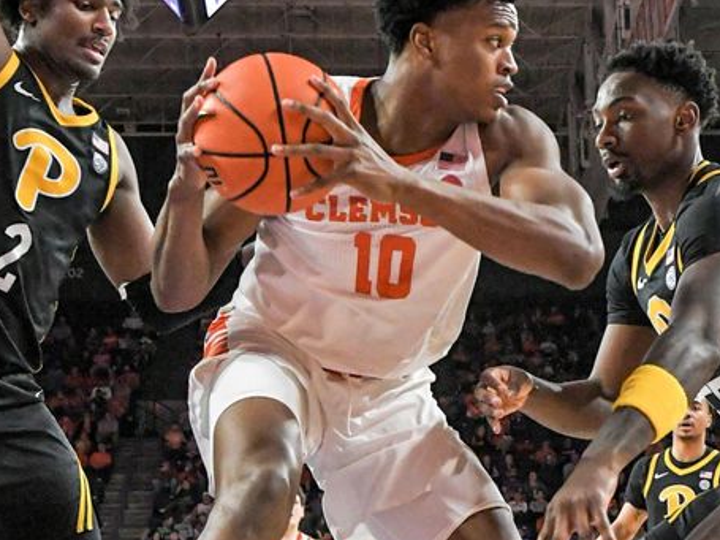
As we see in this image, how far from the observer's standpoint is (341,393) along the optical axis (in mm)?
4001

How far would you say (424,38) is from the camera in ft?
13.8

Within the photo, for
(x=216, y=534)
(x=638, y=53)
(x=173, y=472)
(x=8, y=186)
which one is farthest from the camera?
(x=173, y=472)

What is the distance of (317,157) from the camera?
344 cm

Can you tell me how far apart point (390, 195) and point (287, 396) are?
0.64 metres

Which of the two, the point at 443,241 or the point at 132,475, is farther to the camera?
the point at 132,475

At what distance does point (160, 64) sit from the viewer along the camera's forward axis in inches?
899

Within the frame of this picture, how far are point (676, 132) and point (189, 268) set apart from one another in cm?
177

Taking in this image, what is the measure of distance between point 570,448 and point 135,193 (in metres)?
20.0

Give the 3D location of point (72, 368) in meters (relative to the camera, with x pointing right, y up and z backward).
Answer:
(-4.99, -1.70, -25.56)

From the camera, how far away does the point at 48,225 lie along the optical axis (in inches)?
163

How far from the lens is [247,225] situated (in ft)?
13.3

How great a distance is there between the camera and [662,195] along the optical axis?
475 centimetres

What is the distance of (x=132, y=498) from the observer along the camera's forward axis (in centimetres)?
2277

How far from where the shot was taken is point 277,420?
3.62m

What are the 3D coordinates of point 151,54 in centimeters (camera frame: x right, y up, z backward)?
(-314, 323, -2213)

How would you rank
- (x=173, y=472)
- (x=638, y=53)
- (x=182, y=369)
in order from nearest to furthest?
(x=638, y=53)
(x=173, y=472)
(x=182, y=369)

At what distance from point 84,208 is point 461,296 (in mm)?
1121

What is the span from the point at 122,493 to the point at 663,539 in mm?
18921

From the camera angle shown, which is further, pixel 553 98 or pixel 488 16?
pixel 553 98

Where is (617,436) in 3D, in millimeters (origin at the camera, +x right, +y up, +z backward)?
(625, -403, -3544)

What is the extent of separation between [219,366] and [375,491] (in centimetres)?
55

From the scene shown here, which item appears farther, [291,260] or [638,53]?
[638,53]
